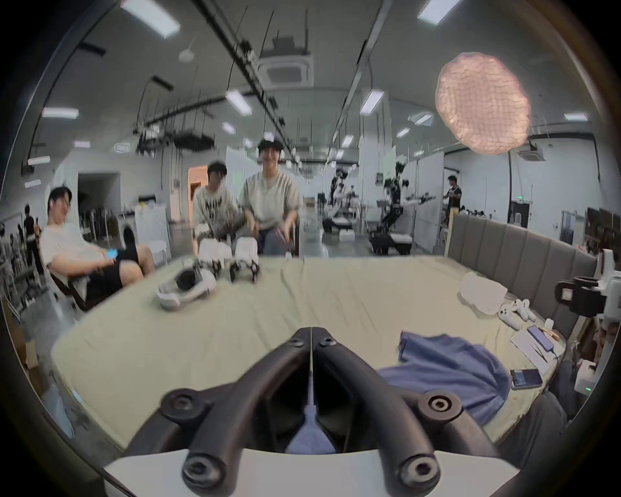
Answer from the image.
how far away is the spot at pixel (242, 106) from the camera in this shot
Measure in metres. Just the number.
3.599
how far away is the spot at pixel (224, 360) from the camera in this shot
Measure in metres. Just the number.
0.361
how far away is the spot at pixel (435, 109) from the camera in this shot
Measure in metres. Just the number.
4.751
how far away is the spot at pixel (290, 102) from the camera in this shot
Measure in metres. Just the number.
5.432
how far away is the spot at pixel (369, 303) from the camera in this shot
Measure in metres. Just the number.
0.640
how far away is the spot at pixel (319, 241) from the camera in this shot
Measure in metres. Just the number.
3.635
